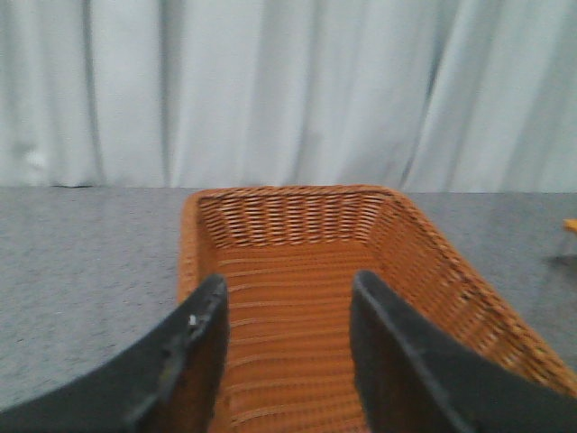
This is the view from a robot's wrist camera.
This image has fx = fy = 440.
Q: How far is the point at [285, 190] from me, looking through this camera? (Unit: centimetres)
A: 48.0
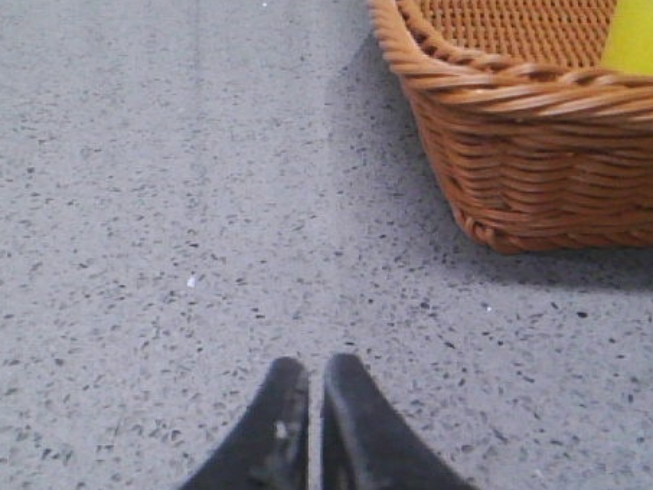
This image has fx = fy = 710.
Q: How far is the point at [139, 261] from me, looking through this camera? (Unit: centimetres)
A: 21.6
